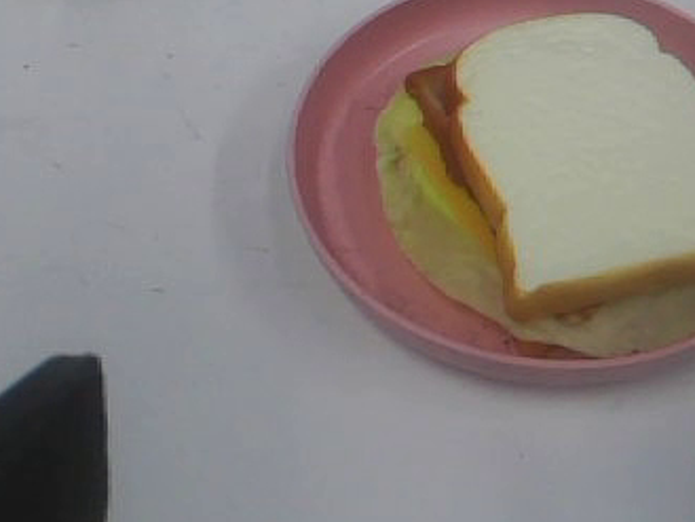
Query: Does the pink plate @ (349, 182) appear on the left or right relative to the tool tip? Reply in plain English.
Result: To center on the pink plate @ (349, 182), the arm must translate left.
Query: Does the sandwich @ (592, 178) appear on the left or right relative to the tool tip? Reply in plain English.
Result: To center on the sandwich @ (592, 178), the arm must translate right.
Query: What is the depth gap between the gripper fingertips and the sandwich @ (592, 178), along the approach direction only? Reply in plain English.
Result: The forward offset of the sandwich @ (592, 178) from the gripper's fingertips along the tool axis is 259 mm.
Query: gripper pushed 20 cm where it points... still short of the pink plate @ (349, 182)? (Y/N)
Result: Y.
